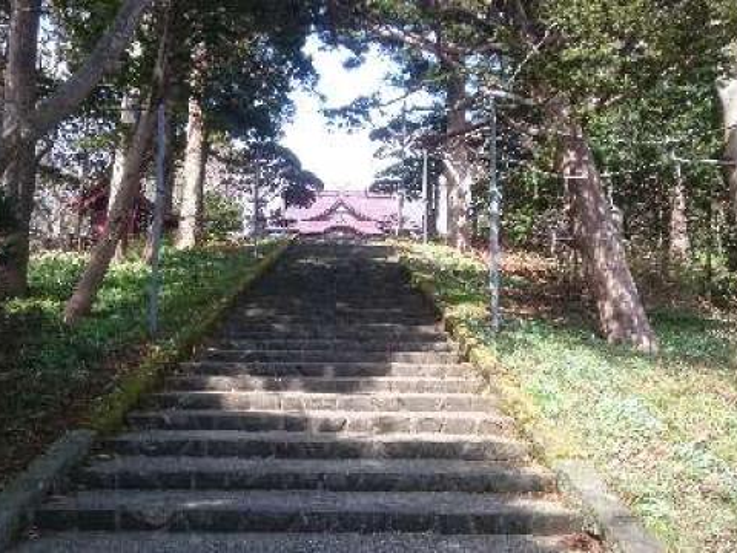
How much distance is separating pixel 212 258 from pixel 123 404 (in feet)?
32.9

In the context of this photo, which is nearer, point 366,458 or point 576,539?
point 576,539

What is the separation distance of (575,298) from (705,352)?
382 centimetres

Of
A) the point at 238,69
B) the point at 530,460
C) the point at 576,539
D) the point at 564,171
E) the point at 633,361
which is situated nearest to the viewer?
the point at 576,539

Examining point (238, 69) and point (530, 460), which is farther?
point (238, 69)

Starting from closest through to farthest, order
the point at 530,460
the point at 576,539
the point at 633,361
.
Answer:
the point at 576,539
the point at 530,460
the point at 633,361

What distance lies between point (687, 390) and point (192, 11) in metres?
7.99

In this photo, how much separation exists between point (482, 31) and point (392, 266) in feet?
20.0

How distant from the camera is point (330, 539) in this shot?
6.10m

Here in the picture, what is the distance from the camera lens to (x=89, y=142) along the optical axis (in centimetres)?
1628

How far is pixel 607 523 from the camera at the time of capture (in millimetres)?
5774

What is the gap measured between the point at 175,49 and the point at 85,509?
7.66m

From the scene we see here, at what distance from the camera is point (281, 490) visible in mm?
6949

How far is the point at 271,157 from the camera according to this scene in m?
28.3

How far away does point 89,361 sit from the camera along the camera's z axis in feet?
30.1

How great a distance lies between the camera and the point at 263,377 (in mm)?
9481

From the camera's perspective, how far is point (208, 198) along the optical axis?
33.2 m

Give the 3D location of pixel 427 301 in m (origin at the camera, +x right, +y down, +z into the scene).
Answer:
(0.91, 0.39, 13.91)

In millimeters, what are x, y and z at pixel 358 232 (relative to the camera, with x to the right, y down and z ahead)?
(-573, -2477, 50669)

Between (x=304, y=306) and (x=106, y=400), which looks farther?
(x=304, y=306)

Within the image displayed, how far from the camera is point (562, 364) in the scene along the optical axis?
9636 millimetres

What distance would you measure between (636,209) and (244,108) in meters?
8.76

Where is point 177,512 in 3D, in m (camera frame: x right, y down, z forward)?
(-1.35, 1.66, 6.26)
